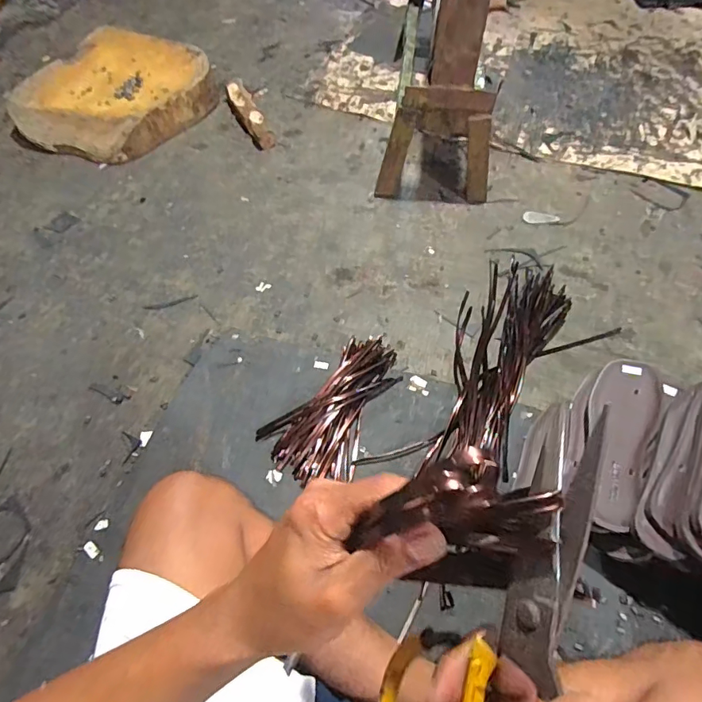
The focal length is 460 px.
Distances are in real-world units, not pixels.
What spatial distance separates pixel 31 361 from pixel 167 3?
141.5cm

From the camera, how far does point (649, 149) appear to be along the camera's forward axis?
3.555 ft

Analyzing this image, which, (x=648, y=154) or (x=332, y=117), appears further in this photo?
(x=332, y=117)

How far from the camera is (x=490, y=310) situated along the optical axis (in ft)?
2.84

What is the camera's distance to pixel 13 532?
2.185 ft

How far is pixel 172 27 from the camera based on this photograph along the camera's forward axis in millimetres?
1483

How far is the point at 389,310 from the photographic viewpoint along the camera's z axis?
2.888 feet

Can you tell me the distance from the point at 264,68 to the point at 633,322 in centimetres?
119.0

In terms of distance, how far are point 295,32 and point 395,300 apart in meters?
1.09

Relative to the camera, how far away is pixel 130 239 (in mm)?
982

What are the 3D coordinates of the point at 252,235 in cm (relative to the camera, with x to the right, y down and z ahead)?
(-21.0, -24.7, 99.4)

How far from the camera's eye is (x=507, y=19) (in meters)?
1.47

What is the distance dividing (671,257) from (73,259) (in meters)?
1.21

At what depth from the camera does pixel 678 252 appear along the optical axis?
0.92 m

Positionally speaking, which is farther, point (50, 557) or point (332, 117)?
point (332, 117)

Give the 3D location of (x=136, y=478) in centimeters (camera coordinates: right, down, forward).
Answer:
(-32.4, 19.2, 70.1)

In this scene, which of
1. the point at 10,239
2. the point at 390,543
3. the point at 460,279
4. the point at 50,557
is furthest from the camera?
the point at 10,239

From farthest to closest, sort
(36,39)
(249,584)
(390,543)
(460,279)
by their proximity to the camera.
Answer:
(36,39) > (460,279) > (249,584) > (390,543)

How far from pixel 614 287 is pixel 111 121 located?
1170mm

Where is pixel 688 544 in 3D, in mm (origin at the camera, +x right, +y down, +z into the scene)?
(375, 215, 517)

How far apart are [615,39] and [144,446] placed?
5.378ft

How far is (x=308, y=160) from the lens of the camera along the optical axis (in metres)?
1.13
